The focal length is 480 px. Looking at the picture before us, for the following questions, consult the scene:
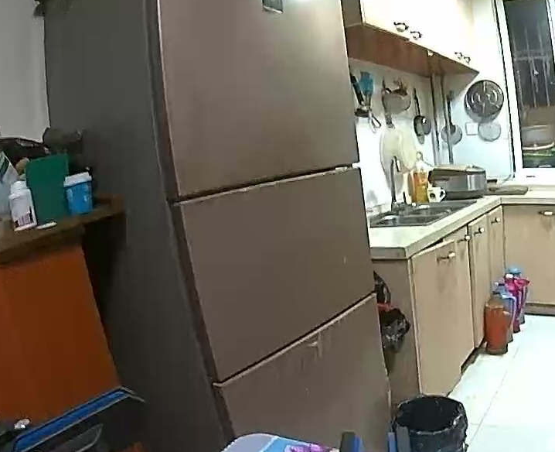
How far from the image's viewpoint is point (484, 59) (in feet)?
9.81

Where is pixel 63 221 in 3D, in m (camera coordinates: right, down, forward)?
(-0.417, -0.027, 0.861)

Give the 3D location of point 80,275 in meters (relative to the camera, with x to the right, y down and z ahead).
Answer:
(-0.412, 0.082, 0.924)

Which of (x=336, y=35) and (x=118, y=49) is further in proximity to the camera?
(x=336, y=35)

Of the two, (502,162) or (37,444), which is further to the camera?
(502,162)

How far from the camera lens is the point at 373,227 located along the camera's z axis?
2.11 m

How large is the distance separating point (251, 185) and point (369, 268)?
0.46 metres

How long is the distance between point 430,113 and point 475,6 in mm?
896

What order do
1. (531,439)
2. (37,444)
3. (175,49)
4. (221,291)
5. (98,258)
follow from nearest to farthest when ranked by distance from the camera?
(37,444) < (175,49) < (221,291) < (98,258) < (531,439)

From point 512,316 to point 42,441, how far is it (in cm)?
268.6

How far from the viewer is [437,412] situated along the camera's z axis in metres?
1.49

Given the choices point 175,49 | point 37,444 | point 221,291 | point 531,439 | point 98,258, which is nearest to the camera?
point 37,444

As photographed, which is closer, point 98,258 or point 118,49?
point 118,49

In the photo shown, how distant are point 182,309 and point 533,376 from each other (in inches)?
74.28

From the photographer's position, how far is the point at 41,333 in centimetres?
84.3

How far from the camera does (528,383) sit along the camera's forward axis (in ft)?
6.33

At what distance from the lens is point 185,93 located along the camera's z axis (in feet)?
2.72

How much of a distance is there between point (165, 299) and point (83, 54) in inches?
24.45

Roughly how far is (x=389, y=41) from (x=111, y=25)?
4.899ft

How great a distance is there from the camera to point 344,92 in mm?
1170

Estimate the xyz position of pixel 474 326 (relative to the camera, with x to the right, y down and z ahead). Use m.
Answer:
(0.990, 0.489, 2.211)

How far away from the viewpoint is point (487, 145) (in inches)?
121.35

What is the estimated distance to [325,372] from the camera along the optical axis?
3.546ft
